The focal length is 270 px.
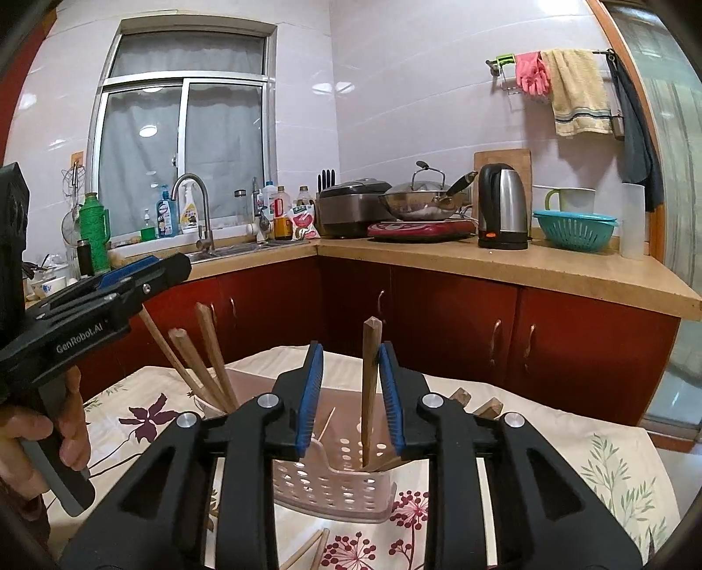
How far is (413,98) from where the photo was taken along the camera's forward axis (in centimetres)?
111.4

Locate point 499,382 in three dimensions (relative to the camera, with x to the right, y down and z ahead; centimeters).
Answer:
(33.3, 22.4, 51.2)

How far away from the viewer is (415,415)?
7.5 cm

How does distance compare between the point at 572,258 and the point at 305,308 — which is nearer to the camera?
the point at 572,258

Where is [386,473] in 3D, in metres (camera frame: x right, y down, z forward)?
(0.028, 0.150, 0.173)

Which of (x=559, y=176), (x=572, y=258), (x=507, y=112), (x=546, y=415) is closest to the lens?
(x=546, y=415)

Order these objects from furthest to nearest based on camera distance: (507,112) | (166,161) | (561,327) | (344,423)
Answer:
(166,161), (507,112), (561,327), (344,423)

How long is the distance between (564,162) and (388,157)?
90.8 cm

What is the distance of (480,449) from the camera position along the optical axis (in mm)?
62

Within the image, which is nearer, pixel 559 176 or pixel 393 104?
pixel 559 176

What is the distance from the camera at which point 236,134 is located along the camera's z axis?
1.390 meters

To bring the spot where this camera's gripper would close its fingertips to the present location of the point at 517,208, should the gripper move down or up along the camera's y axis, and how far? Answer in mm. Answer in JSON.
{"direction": "up", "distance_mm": 229}

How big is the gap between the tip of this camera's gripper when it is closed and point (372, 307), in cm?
69.9

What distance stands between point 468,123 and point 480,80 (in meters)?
0.224

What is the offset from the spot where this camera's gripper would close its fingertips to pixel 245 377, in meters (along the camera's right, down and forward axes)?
(-0.110, 0.060, 0.120)

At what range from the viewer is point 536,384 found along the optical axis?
448 mm

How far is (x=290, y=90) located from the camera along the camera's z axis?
1.344 m

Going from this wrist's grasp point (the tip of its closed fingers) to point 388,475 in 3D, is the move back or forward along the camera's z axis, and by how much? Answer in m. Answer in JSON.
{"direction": "forward", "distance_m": 0.047}

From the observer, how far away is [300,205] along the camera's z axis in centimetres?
126.7

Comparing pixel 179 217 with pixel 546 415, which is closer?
pixel 546 415

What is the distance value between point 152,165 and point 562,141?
194.8 centimetres

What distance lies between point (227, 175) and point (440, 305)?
4.632 feet

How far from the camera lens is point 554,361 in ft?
1.360

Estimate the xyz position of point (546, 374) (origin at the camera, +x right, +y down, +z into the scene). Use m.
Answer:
(0.406, 0.191, 0.430)

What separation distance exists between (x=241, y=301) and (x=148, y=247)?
68.5 cm

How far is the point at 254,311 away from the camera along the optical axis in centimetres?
86.8

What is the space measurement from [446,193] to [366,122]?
0.952m
